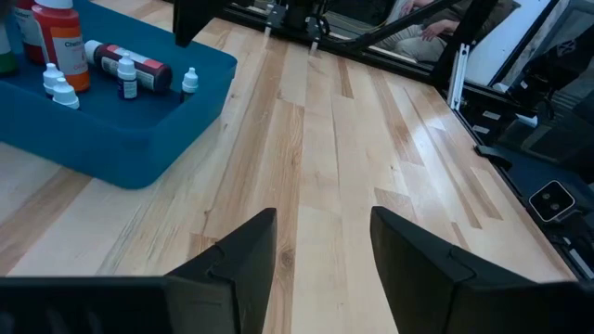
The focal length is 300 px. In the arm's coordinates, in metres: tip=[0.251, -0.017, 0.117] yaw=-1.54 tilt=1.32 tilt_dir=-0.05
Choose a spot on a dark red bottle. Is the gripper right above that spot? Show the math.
Dark red bottle: at (159, 74)
Going straight down, the gripper lands: below the picture
Gap right in the picture: about -0.151 m
Gap up in the picture: about 0.257 m
Picture right, in the arm's axes = (cos(yaw), sin(yaw)) = (cos(-1.54), sin(-1.54)) = (0.031, -1.000)
Picture up, in the arm's axes = (-sin(yaw), cos(yaw)) = (1.000, 0.031)
Move = gap right * picture right + gap up * picture up = -0.151 * (0.031, -1.000) + 0.257 * (1.000, 0.031) = (0.252, 0.159) m
New position = tip + move = (0.251, -0.017) + (0.252, 0.159) = (0.503, 0.142) m
Distance to move = sqrt(0.252^2 + 0.159^2) = 0.298 m
Lined up (within 0.02 m)? 0.298 >= 0.02, so no
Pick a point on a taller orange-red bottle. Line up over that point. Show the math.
Taller orange-red bottle: at (61, 45)
Going straight down, the gripper lands: below the picture
Gap right in the picture: about -0.227 m
Gap up in the picture: about 0.218 m
Picture right, in the arm's axes = (cos(yaw), sin(yaw)) = (cos(-1.54), sin(-1.54)) = (0.031, -1.000)
Picture up, in the arm's axes = (-sin(yaw), cos(yaw)) = (1.000, 0.031)
Move = gap right * picture right + gap up * picture up = -0.227 * (0.031, -1.000) + 0.218 * (1.000, 0.031) = (0.211, 0.234) m
New position = tip + move = (0.251, -0.017) + (0.211, 0.234) = (0.462, 0.217) m
Distance to move = sqrt(0.211^2 + 0.234^2) = 0.315 m
Lined up before moving (within 0.02 m)? 0.315 >= 0.02, so no
